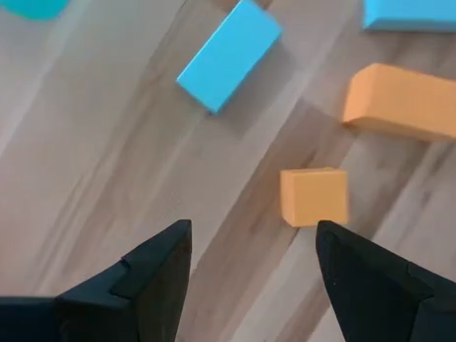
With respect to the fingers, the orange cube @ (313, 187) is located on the right.
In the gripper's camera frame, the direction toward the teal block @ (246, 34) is up.
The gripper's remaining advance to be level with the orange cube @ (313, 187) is sixty-two millimetres.
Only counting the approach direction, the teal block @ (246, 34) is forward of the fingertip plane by ninety-seven millimetres.
